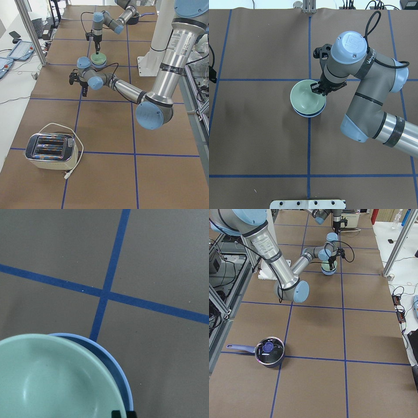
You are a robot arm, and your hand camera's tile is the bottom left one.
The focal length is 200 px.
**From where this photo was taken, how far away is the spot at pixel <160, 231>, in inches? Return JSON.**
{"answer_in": 9.7}

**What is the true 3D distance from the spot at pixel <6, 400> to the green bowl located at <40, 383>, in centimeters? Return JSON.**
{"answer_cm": 3.3}

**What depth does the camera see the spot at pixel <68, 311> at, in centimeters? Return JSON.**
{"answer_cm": 25.4}

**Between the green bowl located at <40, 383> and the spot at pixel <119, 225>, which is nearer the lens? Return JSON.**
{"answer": "green bowl located at <40, 383>"}

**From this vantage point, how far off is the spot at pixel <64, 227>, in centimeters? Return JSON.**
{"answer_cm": 26.4}

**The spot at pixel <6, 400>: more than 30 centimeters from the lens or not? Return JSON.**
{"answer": false}

